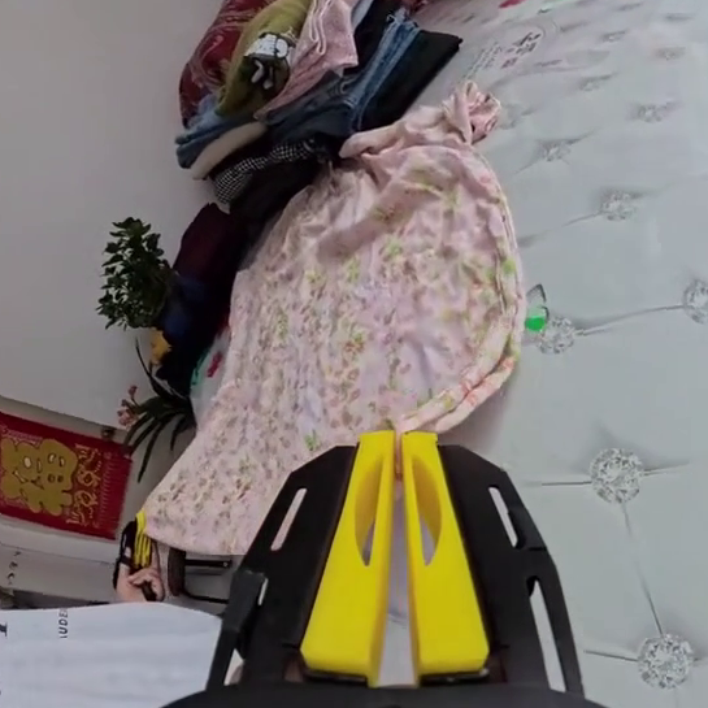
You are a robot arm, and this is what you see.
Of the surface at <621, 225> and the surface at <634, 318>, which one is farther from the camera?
I think the surface at <621, 225>.
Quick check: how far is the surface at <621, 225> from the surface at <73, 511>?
Around 355.3 centimetres, point to point.
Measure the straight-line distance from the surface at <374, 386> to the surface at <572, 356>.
Close to 27.2 centimetres.
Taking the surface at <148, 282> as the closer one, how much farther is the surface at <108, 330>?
Something like 33.7 centimetres.
